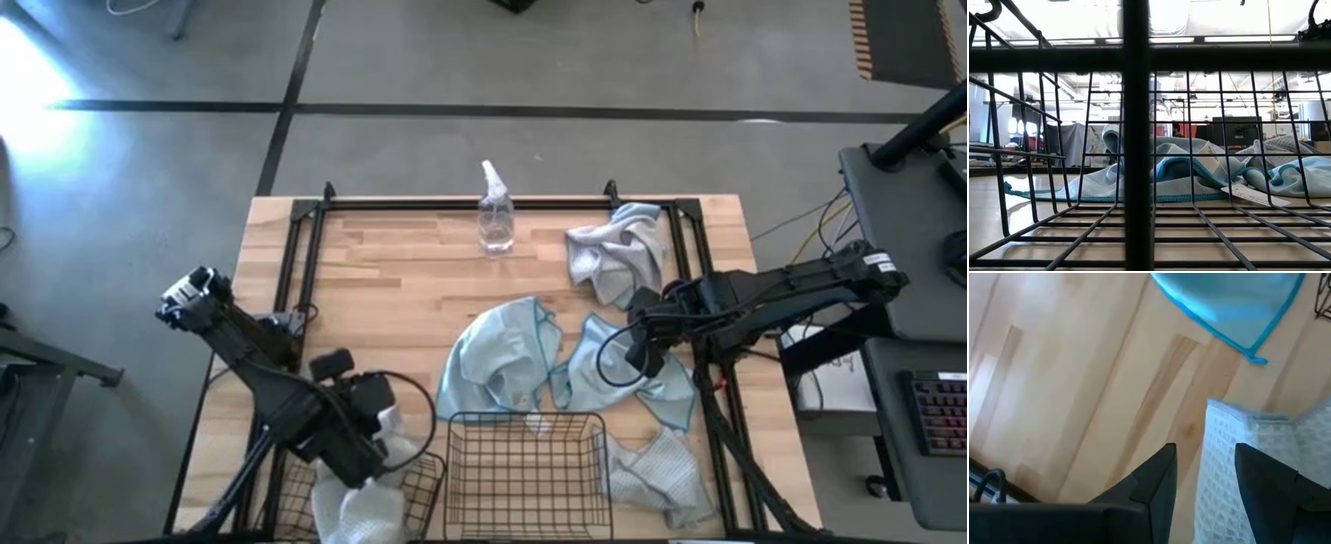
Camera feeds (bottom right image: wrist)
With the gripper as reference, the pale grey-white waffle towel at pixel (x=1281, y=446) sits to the right.
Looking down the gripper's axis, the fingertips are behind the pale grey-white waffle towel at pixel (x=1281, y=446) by 0.8 inches.
